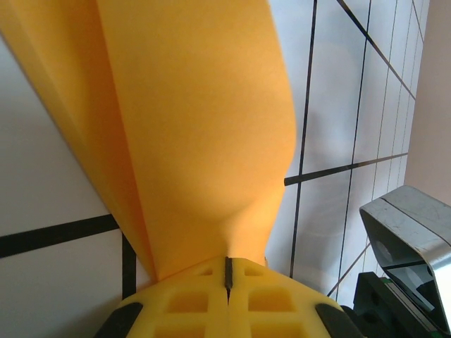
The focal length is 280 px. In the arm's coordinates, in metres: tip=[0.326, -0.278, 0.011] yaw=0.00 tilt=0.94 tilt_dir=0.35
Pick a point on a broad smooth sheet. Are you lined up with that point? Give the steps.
Broad smooth sheet: pixel (204, 127)
Spot straight below the gripper: (213, 266)
Gap right in the image ~ -0.007 m
Gap up in the image ~ 0.048 m
Image right, in the arm's axes = (cos(yaw), sin(yaw)) = (cos(0.00), sin(0.00)) = (1.000, 0.000)
Image up, in the arm's axes = (-sin(yaw), cos(yaw)) = (0.000, 1.000)
Move = gap right * image right + gap up * image up = -0.007 * (1.000, 0.000) + 0.048 * (0.000, 1.000) = (-0.007, 0.048) m
Goal = tip + move = (0.326, -0.278) + (-0.007, 0.048) = (0.319, -0.230) m
Length of the move = sqrt((-0.007)**2 + 0.048**2) = 0.049 m
Lined up (within 0.02 m)? 0.049 >= 0.02, so no
